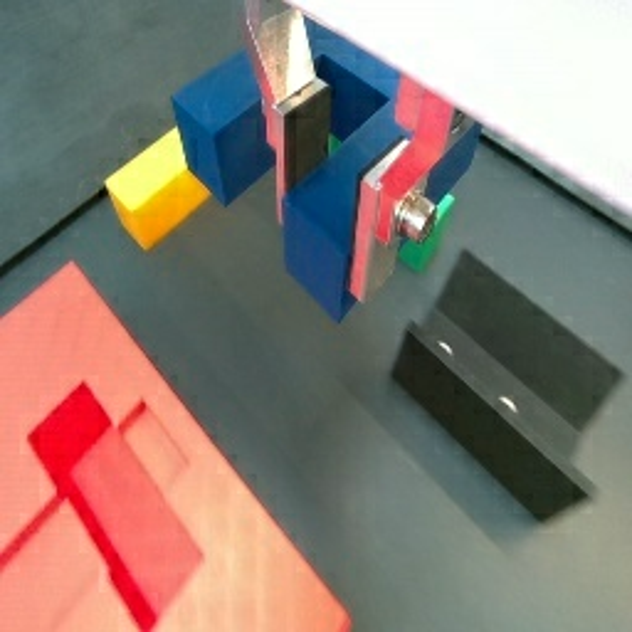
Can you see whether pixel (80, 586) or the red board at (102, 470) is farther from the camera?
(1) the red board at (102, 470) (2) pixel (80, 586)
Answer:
1
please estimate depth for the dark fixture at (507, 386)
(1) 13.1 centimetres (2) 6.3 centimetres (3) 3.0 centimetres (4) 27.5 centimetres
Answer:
4
